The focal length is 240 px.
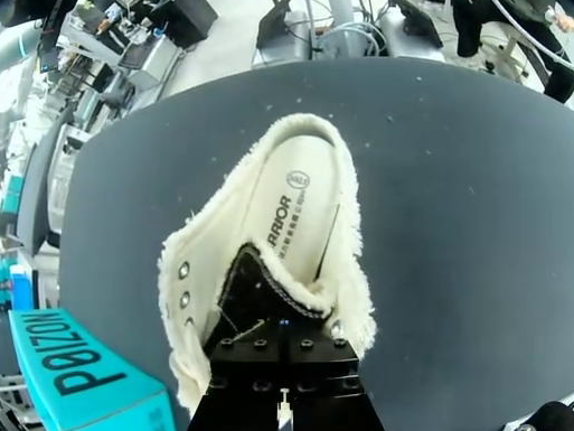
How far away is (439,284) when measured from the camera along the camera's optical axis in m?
0.148

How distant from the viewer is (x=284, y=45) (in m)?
0.782

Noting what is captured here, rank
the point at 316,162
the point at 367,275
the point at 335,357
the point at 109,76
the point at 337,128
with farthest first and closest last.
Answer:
the point at 109,76 > the point at 337,128 > the point at 367,275 > the point at 316,162 > the point at 335,357

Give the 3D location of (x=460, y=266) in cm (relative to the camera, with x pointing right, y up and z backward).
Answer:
(13.5, -3.7, -14.5)

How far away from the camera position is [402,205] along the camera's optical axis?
167 millimetres

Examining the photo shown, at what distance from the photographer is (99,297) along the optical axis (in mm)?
243

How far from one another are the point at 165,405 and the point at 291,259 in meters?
0.247

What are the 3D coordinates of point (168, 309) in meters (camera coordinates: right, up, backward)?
(-0.066, -0.051, -0.112)

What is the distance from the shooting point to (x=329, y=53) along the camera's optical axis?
32.52 inches

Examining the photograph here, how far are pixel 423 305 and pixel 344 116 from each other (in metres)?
0.169

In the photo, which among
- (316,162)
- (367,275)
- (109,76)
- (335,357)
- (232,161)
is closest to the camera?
(335,357)

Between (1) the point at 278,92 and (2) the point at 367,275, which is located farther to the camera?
(1) the point at 278,92

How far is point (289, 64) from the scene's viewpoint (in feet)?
0.735

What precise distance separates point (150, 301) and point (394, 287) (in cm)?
23.8

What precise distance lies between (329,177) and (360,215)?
0.167 ft

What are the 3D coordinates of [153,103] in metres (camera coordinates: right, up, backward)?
(-0.193, 0.169, -0.281)

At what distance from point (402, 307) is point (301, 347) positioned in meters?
0.113

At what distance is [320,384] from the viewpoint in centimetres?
6.2

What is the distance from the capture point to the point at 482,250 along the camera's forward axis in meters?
0.141

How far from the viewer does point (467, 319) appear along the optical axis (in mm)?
134

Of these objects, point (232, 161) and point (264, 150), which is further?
point (232, 161)

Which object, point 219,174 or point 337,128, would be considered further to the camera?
point 219,174

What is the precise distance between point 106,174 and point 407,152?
39.1 centimetres
